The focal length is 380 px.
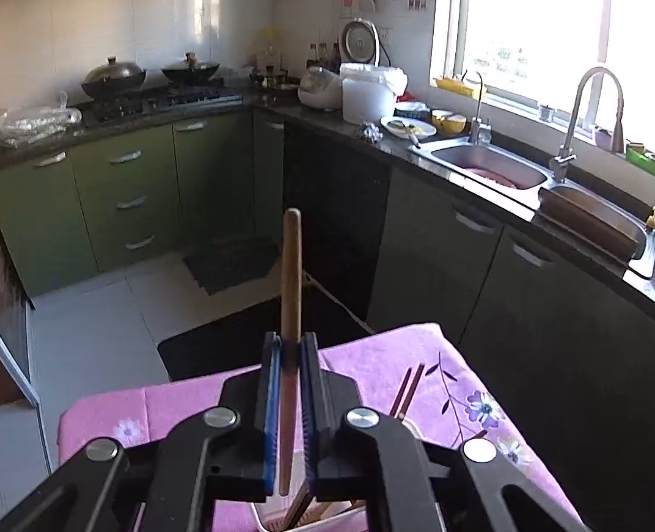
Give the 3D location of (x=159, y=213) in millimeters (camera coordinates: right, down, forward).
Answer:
(-792, -247, 1639)

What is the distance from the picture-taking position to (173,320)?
152.9 cm

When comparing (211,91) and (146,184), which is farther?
(211,91)

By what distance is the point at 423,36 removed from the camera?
1.401m

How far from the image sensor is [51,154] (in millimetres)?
1170

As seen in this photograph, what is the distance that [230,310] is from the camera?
161.8 centimetres

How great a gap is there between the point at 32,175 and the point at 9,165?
0.115m

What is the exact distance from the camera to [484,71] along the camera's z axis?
4.567ft

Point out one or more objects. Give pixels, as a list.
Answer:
- wooden chopstick (290, 281)

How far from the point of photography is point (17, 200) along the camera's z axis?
3.752 ft

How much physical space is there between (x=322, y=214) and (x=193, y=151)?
0.671m

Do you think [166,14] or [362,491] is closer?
[362,491]

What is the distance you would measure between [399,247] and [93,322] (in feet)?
4.387

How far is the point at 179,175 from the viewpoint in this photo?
160.4cm

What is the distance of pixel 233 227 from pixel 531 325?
1555 mm

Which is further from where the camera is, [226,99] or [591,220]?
[226,99]

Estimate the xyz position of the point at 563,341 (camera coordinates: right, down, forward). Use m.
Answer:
(0.598, 0.190, 0.798)

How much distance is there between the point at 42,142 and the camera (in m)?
1.138
